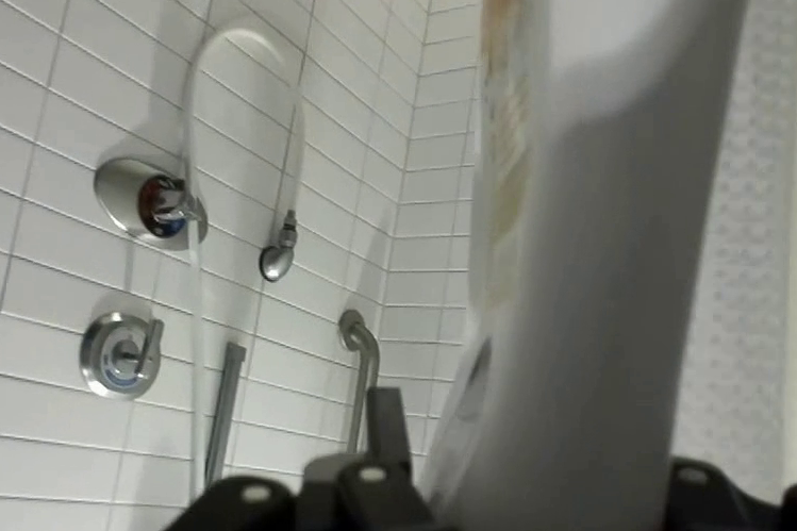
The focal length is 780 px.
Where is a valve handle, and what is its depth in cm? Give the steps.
Position in the image: (120, 354)
Opposite edges: (115, 397), (124, 312)
Apparent span = sqrt((124 - 115)**2 + (397 - 312)**2) = 85 px
Actual span ~ 12.1 cm
Depth = focal length * actual span / apparent span = 780 * 12.1 / 85 = 111.0 cm
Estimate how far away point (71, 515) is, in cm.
105.0
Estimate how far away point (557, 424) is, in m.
0.12
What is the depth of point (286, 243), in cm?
136.1
